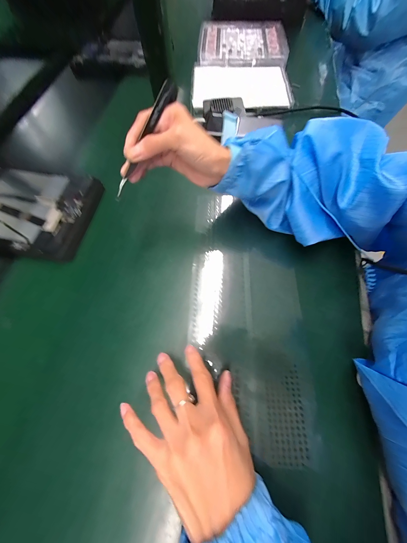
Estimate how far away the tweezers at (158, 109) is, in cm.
20.9
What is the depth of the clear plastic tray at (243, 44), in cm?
49.8
